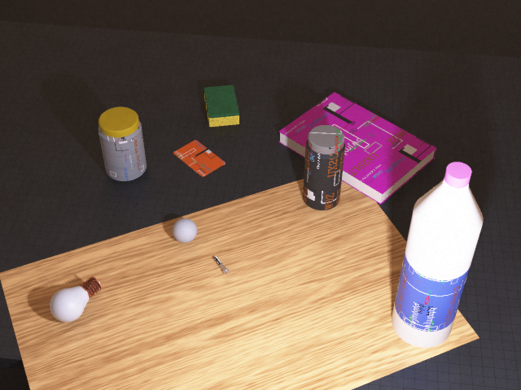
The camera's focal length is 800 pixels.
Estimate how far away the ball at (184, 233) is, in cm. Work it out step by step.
Actual size ~ 3.8 cm
Edge pixels: (184, 218), (184, 242)
Size in pixels = 242 - 218 = 24 px
Depth = focal length * actual size / size in pixels = 800 * 3.8 / 24 = 126.7 cm
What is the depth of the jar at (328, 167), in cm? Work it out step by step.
Actual size ~ 6.0 cm
Edge pixels: (304, 166), (341, 168)
Size in pixels = sqrt((341 - 304)**2 + (168 - 166)**2) = 37 px
Depth = focal length * actual size / size in pixels = 800 * 6.0 / 37 = 129.7 cm
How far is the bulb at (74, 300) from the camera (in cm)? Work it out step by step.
Actual size ~ 8.3 cm
Edge pixels: (51, 313), (101, 287)
Size in pixels = sqrt((101 - 51)**2 + (313 - 287)**2) = 56 px
Depth = focal length * actual size / size in pixels = 800 * 8.3 / 56 = 118.6 cm
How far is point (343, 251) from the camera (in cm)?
128.0
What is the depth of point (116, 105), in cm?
154.1
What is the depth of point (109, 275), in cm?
124.5
